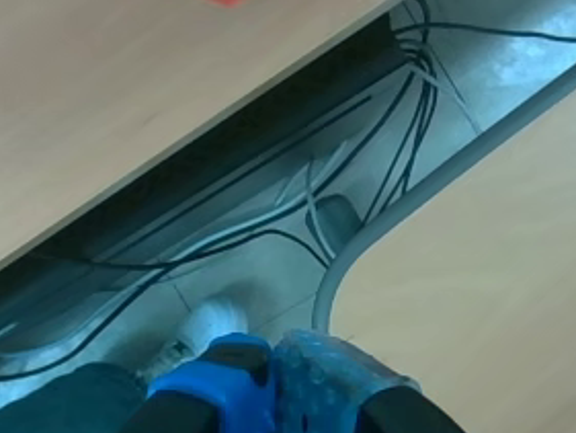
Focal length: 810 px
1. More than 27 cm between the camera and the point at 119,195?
yep
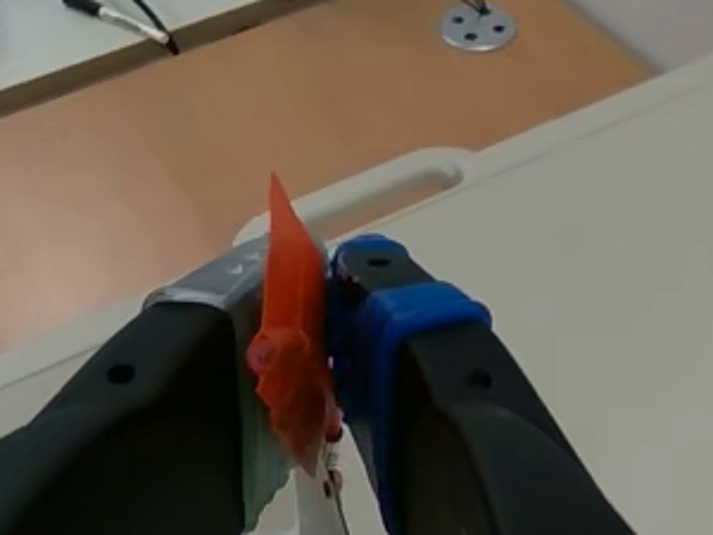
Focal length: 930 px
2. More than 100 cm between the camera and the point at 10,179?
nope
